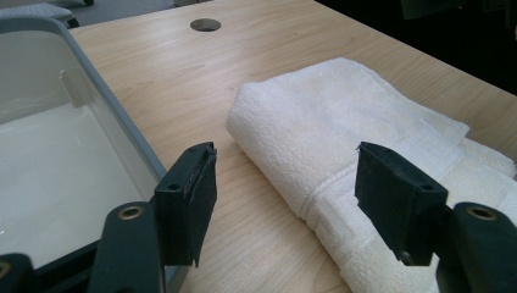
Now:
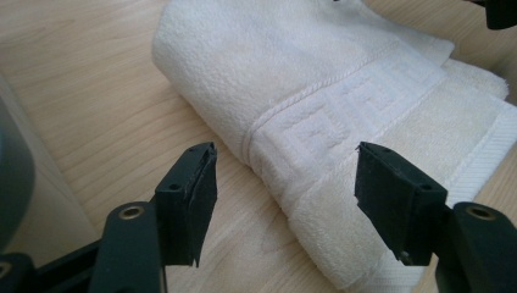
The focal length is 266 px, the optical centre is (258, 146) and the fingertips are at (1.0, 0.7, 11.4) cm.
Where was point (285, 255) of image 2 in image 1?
out of view
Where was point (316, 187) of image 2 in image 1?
[365, 244]
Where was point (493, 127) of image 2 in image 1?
[504, 202]
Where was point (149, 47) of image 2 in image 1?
[218, 110]
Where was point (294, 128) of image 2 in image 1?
[347, 196]
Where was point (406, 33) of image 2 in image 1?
[428, 114]
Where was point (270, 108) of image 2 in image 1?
[328, 178]
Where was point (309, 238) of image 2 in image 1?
[359, 285]
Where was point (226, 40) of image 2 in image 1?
[292, 121]
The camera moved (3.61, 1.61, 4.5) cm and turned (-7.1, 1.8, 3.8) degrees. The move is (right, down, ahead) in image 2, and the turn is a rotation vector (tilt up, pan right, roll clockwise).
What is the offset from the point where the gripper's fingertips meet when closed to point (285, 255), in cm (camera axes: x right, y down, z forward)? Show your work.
Same point in image 1: out of view, so can't triangulate
Depth ≈ 14.3 cm
Right of the camera = (x - centre x) * depth / focal length = (285 - 258) * 14.3 / 266 = 1.5 cm
Down from the camera = (y - centre y) * depth / focal length = (255 - 146) * 14.3 / 266 = 5.9 cm
From the fingertips = (right, down, depth) - fingertips = (1.5, 5.9, 14.3) - (1.0, 0.7, 11.4) = (0.5, 5.2, 2.9) cm
Would the fingertips close on that exact spot? no
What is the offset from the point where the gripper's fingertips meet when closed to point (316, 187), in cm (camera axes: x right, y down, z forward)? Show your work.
Same point in image 1: (365, 244)
Lens distortion: small
Without the rotation = (365, 244) rotated by (7.1, -1.8, -3.8) degrees = (357, 201)
Shift in x = 357 - 316 = 41 px
Pixels from centre = 357 - 258 = 99 px
Depth = (focal length * move right - pixels from centre * move ahead) / shift = (266 * 3.61 - 99 * 4.5) / 41 = (960.26 - 445.5) / 41 = 514.76 / 41 = 12.6 cm
Right of the camera = (x - centre x) * depth / focal length = (316 - 258) * 12.6 / 266 = 2.7 cm
Down from the camera = (y - centre y) * depth / focal length = (187 - 146) * 12.6 / 266 = 1.9 cm
From the fingertips = (right, down, depth) - fingertips = (2.7, 1.9, 12.6) - (1.0, 0.7, 11.4) = (1.7, 1.2, 1.2) cm
Would the fingertips close on that exact spot? maybe
